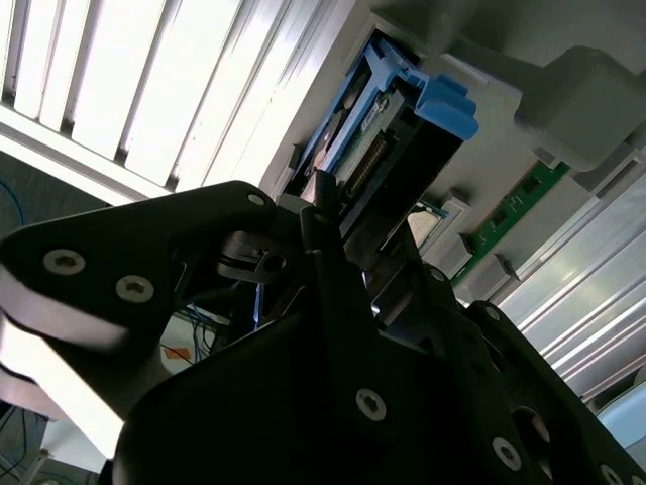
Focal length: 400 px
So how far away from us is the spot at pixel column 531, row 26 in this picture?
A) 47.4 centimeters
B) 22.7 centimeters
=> B
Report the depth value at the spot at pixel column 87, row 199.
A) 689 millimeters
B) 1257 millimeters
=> B
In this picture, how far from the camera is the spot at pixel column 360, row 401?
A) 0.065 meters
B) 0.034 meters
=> A
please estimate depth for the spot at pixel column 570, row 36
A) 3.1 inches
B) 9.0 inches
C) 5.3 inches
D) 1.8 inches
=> B
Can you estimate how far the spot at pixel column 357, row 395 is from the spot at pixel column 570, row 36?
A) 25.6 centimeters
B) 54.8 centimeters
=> A
